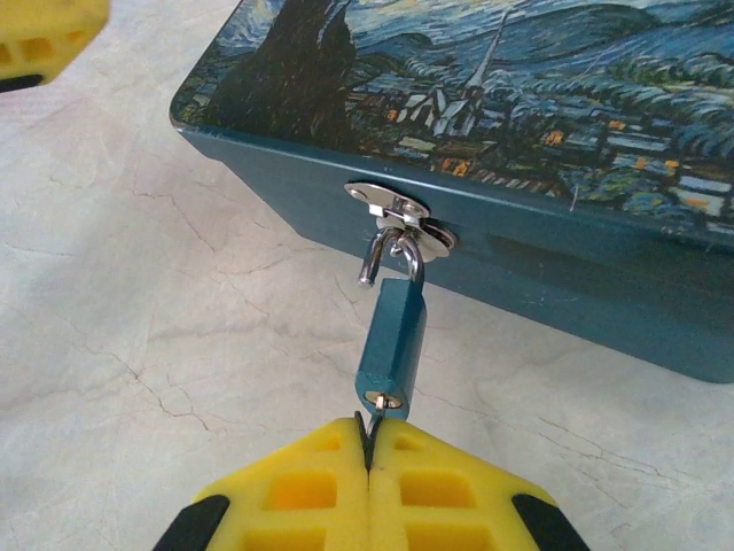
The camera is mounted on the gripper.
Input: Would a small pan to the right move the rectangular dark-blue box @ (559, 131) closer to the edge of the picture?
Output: no
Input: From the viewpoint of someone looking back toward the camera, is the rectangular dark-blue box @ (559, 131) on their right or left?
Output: left
